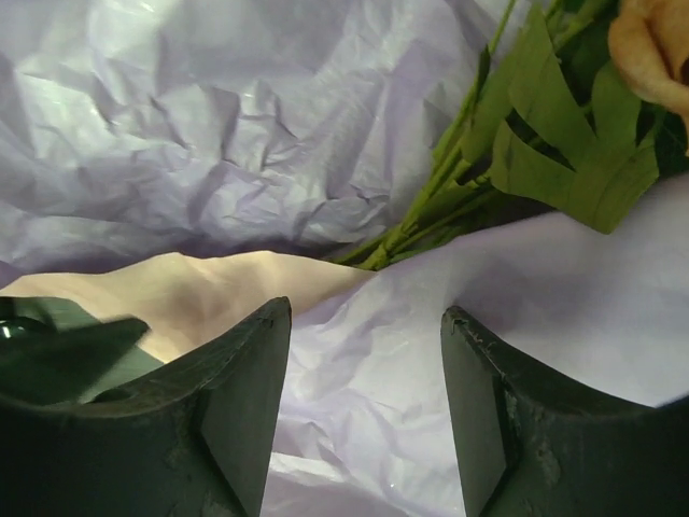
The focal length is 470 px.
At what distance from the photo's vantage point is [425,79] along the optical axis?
18.1 cm

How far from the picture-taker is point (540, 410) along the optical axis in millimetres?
62

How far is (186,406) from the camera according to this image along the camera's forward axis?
69mm

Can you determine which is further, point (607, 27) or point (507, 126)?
point (507, 126)

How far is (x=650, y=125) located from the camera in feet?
0.292

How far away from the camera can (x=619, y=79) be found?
0.294ft

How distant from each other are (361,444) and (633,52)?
0.175 meters

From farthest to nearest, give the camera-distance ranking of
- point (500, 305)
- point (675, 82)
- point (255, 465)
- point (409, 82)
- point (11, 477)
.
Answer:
point (409, 82)
point (500, 305)
point (255, 465)
point (675, 82)
point (11, 477)

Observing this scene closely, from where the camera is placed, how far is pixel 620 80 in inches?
3.52

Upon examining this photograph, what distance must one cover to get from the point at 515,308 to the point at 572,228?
0.031m

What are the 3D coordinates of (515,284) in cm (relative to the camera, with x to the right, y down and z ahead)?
(4.9, 0.8, 13.1)

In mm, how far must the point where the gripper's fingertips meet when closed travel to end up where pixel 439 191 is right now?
47

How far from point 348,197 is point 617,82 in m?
0.136

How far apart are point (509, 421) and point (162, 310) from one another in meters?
0.244

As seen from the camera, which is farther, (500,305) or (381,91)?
(381,91)

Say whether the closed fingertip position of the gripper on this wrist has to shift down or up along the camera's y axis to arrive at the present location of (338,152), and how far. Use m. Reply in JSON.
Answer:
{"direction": "up", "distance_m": 0.065}

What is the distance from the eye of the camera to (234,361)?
9.5cm

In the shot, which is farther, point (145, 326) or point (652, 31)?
point (145, 326)

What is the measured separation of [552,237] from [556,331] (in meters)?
0.029

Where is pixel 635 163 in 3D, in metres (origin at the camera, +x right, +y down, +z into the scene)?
(0.061, -0.020, 0.093)

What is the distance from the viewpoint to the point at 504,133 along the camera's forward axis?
115 mm

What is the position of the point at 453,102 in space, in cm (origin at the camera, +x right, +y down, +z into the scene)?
(4.2, -6.0, 17.6)

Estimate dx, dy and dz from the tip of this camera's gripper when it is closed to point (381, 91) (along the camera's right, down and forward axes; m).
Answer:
(0.009, -0.087, 0.043)

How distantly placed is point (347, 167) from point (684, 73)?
0.489 ft

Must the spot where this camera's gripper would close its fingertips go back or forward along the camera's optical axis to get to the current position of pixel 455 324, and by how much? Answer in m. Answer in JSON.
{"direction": "back", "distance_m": 0.029}

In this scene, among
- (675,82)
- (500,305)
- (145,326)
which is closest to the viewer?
(675,82)

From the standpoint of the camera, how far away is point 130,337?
9.13 inches
